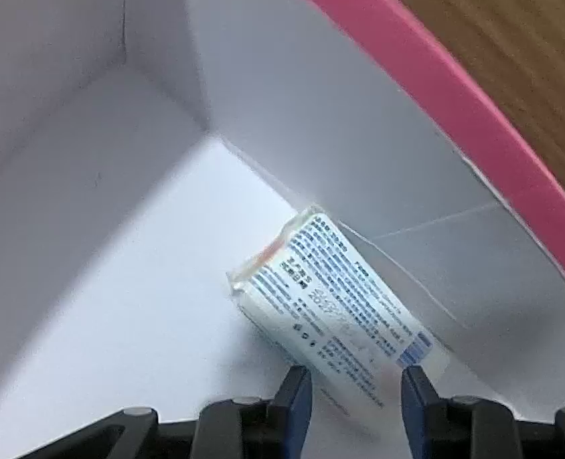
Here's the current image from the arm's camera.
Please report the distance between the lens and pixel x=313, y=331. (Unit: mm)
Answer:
Somewhere near 176 millimeters.
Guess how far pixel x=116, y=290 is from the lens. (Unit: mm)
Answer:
Around 182 millimeters.
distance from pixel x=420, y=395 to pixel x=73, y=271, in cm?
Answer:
13.1 centimeters or so.
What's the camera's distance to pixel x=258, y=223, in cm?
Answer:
The depth is 20.7 centimeters.
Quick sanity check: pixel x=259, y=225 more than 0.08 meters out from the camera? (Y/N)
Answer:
Y.
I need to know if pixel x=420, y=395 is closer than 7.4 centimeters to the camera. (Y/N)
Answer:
N.
